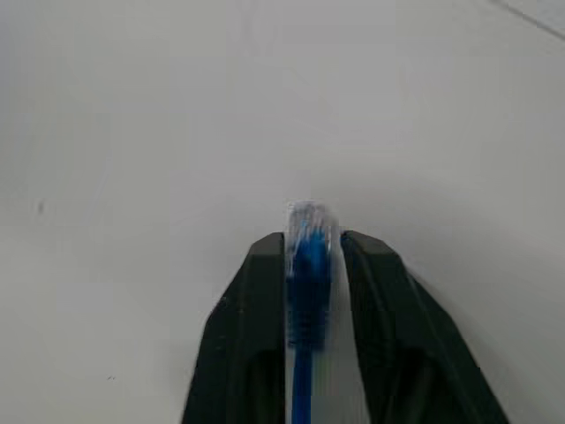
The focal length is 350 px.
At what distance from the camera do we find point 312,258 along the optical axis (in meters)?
0.096

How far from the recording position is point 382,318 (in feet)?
0.211

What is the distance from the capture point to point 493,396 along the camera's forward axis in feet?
0.190

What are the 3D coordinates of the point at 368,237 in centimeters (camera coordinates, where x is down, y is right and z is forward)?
(0.7, 2.4, 9.3)

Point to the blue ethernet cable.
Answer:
(309, 264)

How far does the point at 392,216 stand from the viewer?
108 millimetres

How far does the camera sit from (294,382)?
0.299 ft

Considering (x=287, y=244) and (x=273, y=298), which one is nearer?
(x=273, y=298)

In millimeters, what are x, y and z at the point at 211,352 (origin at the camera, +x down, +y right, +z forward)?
(25, -12, 62)

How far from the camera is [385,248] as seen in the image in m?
0.083

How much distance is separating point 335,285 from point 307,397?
0.030 meters

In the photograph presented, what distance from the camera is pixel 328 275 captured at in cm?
9.6

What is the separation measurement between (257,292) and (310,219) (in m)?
0.043

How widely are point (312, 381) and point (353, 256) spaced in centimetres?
3.8

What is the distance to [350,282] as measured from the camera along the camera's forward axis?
0.086 metres

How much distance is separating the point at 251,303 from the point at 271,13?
119 mm
